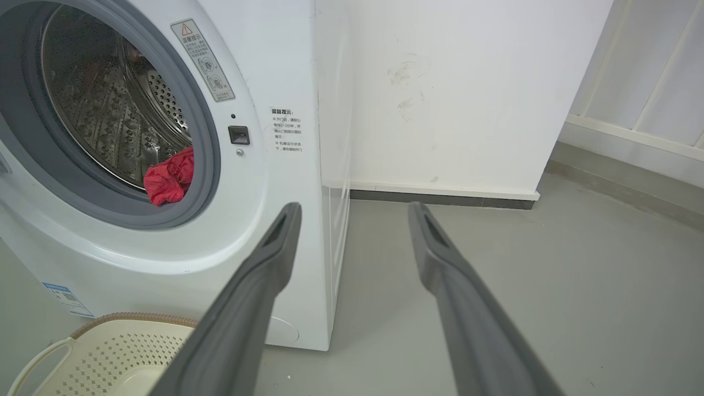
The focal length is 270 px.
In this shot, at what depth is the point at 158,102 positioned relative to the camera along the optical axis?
715 millimetres

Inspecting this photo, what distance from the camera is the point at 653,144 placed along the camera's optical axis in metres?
1.12

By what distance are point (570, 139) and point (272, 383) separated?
165.7 centimetres

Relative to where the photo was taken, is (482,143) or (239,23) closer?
(239,23)

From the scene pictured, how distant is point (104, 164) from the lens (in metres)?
0.49

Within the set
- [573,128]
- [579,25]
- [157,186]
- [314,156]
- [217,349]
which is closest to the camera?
[217,349]

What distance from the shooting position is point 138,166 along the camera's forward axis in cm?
60.1

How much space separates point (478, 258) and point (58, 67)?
3.388 ft

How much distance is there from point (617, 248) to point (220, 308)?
3.858 ft

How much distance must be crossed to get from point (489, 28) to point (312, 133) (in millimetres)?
711

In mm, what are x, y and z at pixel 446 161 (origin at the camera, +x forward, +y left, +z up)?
(941, -337, 111)

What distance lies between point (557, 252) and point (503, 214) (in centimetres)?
20.8

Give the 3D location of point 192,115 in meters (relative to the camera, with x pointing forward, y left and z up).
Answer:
(0.315, 0.182, 0.091)

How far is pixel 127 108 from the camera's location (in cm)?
63.2

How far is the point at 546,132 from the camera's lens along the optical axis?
85.1 centimetres

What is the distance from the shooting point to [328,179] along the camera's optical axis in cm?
38.3

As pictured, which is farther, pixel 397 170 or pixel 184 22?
pixel 397 170

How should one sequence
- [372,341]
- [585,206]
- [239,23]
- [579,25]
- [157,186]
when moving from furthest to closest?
[585,206]
[579,25]
[372,341]
[157,186]
[239,23]

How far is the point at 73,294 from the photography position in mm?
538

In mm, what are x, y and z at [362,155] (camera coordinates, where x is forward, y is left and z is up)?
(967, -45, 135)

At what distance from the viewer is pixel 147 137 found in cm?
67.1

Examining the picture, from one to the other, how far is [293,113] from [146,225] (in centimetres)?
32.8
